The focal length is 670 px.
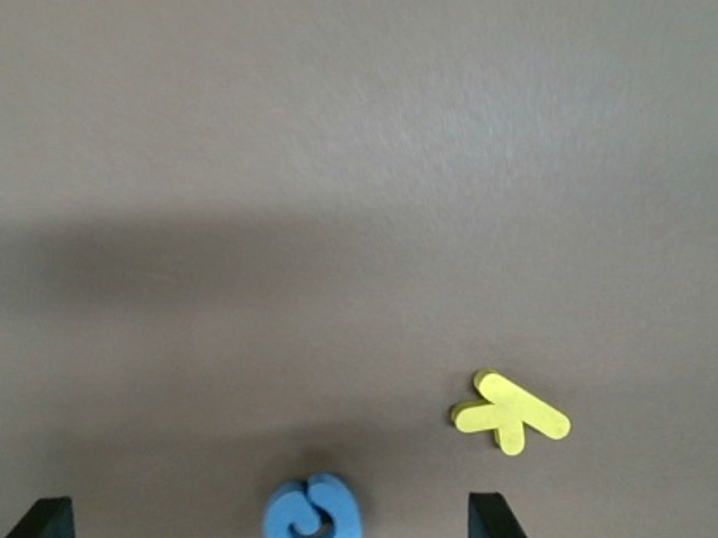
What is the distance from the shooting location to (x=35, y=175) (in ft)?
0.666

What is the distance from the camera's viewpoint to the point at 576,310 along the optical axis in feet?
0.724

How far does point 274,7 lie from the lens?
0.203 m

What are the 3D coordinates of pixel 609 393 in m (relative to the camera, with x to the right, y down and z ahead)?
(0.082, 0.041, 0.224)

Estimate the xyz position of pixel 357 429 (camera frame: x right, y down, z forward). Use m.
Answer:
(-0.001, 0.053, 0.220)

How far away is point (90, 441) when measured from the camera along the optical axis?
21.4 cm

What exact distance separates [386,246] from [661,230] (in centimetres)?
8.8

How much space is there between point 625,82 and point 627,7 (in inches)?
0.89

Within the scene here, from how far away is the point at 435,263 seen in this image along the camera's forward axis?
0.707 ft

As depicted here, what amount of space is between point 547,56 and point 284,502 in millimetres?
163

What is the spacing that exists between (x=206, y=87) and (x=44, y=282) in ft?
0.265

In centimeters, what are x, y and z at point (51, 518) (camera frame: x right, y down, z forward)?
(-6.3, 5.1, 13.2)

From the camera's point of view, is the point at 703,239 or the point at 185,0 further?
the point at 703,239

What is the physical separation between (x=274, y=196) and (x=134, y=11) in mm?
71

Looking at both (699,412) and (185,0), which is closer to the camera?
(185,0)

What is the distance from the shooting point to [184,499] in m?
0.218

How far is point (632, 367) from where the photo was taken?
0.224m

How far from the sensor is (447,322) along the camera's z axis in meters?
0.218

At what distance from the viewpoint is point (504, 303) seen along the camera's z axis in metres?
0.219

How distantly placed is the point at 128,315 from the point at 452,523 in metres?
0.127

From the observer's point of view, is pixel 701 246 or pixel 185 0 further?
pixel 701 246
